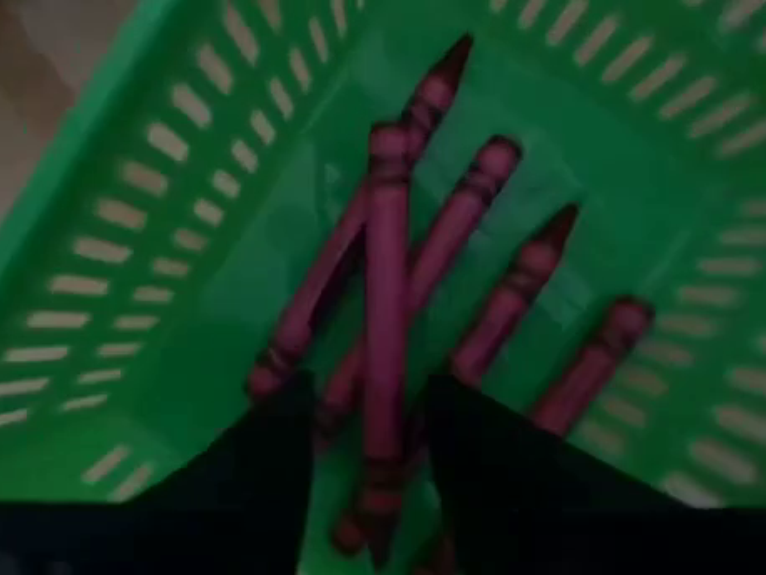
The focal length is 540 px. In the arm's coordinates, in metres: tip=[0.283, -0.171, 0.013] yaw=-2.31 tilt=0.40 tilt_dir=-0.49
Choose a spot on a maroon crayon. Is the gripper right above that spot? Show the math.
Maroon crayon: pixel (383, 301)
Spot straight below the gripper: (374, 400)
Error right in the image ≈ 0.002 m
Error up in the image ≈ 0.019 m
Image right, in the arm's axes = (cos(yaw), sin(yaw)) = (cos(-2.31), sin(-2.31)) = (-0.674, -0.739)
Image up, in the arm's axes = (-sin(yaw), cos(yaw)) = (0.739, -0.674)
Move = error right × image right + error up × image up = 0.002 × (-0.674, -0.739) + 0.019 × (0.739, -0.674) = (0.013, -0.014) m
New position = tip + move = (0.283, -0.171) + (0.013, -0.014) = (0.296, -0.185) m
Distance to move = √(0.013² + (-0.014)²) = 0.019 m
Lined up (within 0.02 m)? 0.019 < 0.02, so yes
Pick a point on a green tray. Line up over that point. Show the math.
Green tray: pixel (122, 251)
Spot straight below the gripper: (374, 400)
Error right in the image ≈ -0.047 m
Error up in the image ≈ 0.029 m
Image right, in the arm's axes = (cos(yaw), sin(yaw)) = (cos(-2.31), sin(-2.31)) = (-0.674, -0.739)
Image up, in the arm's axes = (-sin(yaw), cos(yaw)) = (0.739, -0.674)
Move = error right × image right + error up × image up = -0.047 × (-0.674, -0.739) + 0.029 × (0.739, -0.674) = (0.053, 0.015) m
New position = tip + move = (0.283, -0.171) + (0.053, 0.015) = (0.336, -0.156) m
Distance to move = √(0.053² + 0.015²) = 0.055 m
Lined up before the move (within 0.02 m)? 0.055 ≥ 0.02, so no
